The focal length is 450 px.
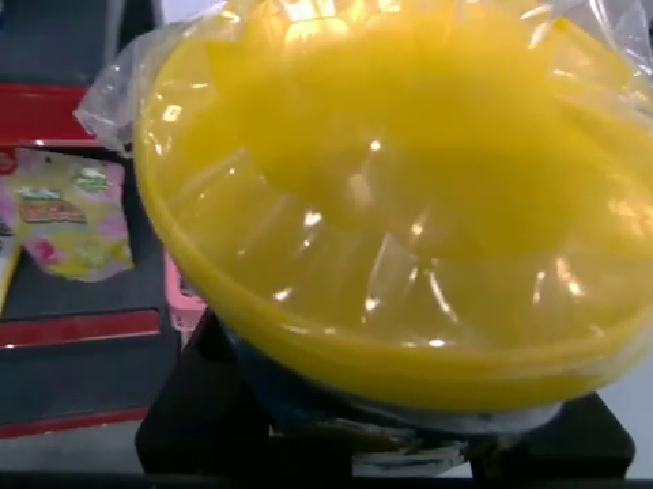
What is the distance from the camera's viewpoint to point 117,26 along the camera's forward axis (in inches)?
12.84

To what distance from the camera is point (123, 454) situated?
974 mm

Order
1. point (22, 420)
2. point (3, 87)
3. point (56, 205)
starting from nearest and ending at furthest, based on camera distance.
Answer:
point (3, 87), point (56, 205), point (22, 420)

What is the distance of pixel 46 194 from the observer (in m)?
0.534

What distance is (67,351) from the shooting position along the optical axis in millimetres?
960

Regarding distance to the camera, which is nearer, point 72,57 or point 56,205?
point 72,57

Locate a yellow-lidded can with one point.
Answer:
(433, 204)

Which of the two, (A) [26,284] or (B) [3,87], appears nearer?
(B) [3,87]

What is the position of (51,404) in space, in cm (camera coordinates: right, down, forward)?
(-57.3, 33.3, 92.0)

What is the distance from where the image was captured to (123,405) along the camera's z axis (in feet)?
3.111

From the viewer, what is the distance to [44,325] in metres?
0.618

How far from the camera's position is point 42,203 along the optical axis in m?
0.541

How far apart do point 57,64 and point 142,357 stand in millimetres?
832

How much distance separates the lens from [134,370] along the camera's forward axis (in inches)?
38.56

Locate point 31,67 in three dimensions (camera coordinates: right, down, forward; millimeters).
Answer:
(-188, -114, 283)

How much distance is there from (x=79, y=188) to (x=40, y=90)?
27.3 cm

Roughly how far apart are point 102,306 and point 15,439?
54.9 centimetres

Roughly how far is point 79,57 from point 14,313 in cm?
46.6
